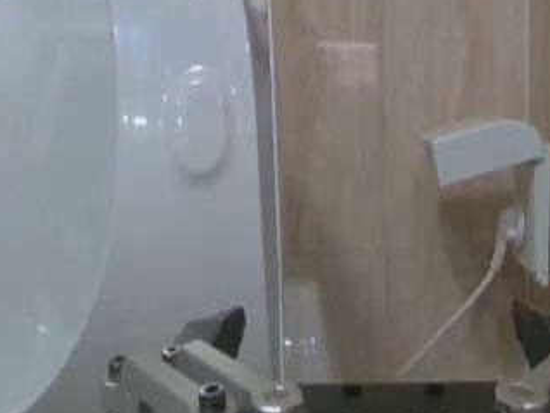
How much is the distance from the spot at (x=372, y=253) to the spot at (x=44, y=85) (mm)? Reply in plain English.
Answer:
The distance separating the spot at (x=372, y=253) and the spot at (x=44, y=85) is roughly 357 mm.
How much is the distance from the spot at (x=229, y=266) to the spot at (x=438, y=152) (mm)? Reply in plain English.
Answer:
The distance separating the spot at (x=229, y=266) and the spot at (x=438, y=152) is roughly 310 mm.
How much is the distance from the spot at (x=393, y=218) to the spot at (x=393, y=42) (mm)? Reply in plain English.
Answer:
The distance separating the spot at (x=393, y=218) and the spot at (x=393, y=42) is roughly 149 mm.
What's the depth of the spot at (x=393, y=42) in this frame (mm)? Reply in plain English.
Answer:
The distance between the lens and the spot at (x=393, y=42) is 605 mm.
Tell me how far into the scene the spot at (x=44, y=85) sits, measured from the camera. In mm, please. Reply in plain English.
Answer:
The spot at (x=44, y=85) has a depth from the camera of 420 mm.
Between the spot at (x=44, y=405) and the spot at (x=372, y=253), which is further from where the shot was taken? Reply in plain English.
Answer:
Between the spot at (x=372, y=253) and the spot at (x=44, y=405), the object deeper in the scene is the spot at (x=372, y=253).
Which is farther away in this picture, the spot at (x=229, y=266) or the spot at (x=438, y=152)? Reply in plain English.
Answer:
From the camera's viewpoint, the farther of the spot at (x=229, y=266) and the spot at (x=438, y=152) is the spot at (x=438, y=152).
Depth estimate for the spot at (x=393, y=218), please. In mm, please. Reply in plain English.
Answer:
The estimated depth of the spot at (x=393, y=218) from the camera is 617 mm.
